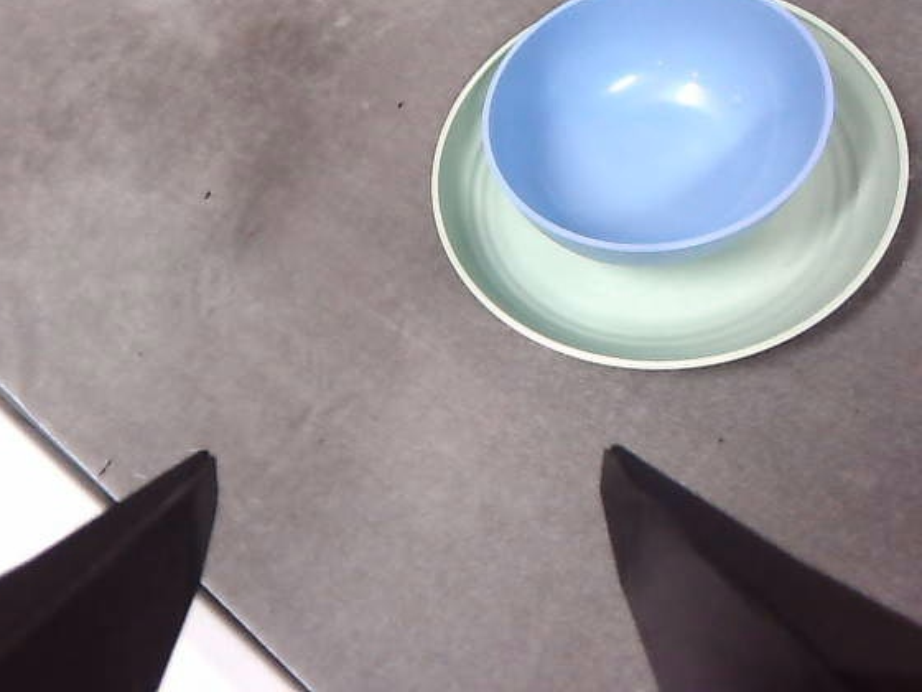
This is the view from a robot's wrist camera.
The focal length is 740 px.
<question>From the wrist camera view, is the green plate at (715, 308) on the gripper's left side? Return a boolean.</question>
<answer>False</answer>
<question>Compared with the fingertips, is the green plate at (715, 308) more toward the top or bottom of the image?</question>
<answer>Top.</answer>
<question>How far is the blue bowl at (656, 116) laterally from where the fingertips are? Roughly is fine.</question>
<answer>Right: 12 cm.</answer>
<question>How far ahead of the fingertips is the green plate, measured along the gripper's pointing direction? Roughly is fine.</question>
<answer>19 cm.</answer>
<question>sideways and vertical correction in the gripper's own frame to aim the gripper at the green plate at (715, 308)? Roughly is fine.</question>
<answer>Right: 13 cm / down: 5 cm.</answer>
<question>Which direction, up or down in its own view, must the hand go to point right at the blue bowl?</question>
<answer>Up.</answer>
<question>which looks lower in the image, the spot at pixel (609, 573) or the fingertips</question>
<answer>The spot at pixel (609, 573).</answer>
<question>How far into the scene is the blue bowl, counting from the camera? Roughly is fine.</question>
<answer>37 cm.</answer>
